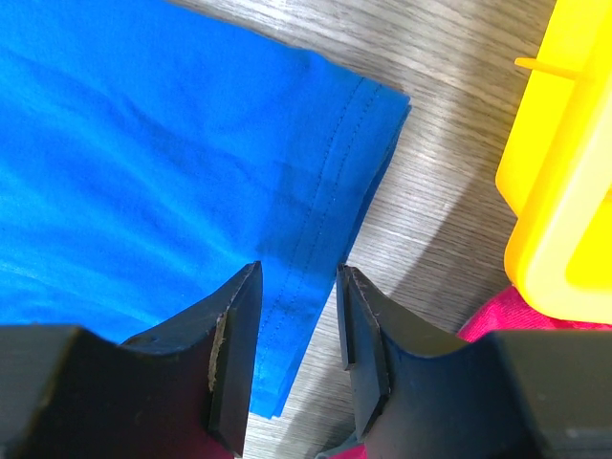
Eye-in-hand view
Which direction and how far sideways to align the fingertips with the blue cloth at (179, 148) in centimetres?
left 4.8
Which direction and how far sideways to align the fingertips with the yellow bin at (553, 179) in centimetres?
right 6.3
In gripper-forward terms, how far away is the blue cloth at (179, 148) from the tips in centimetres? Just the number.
3.8
